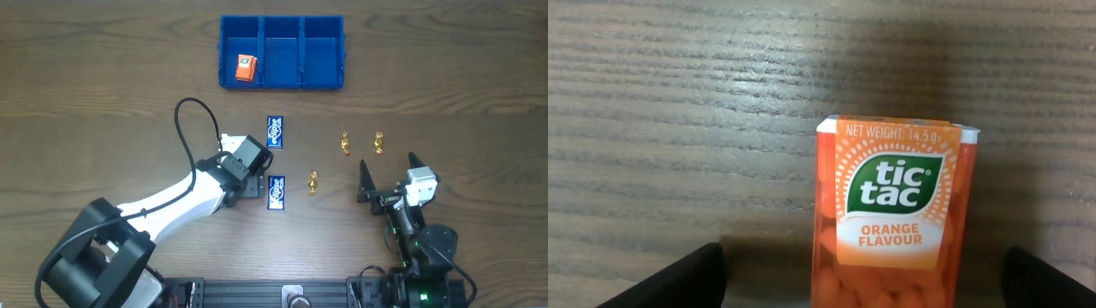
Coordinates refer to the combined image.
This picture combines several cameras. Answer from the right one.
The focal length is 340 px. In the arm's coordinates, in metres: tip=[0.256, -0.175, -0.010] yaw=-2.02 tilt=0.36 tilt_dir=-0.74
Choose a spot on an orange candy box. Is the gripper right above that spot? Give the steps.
Orange candy box: pixel (895, 227)
Going straight down, the gripper lands at: (857, 266)
Error right in the picture ≈ 0.007 m
Error up in the picture ≈ 0.019 m
Picture right, in the arm's axes = (cos(yaw), sin(yaw)) = (cos(-2.02), sin(-2.02)) = (-0.434, -0.901)
Picture up, in the arm's axes = (-sin(yaw), cos(yaw)) = (0.901, -0.434)
Move = error right × picture right + error up × picture up = 0.007 × (-0.434, -0.901) + 0.019 × (0.901, -0.434) = (0.014, -0.015) m
Goal = tip + move = (0.256, -0.175) + (0.014, -0.015) = (0.270, -0.190) m
Length of the move = √(0.014² + (-0.015)²) = 0.021 m
Lined up (within 0.02 m)? 0.021 ≥ 0.02, so no
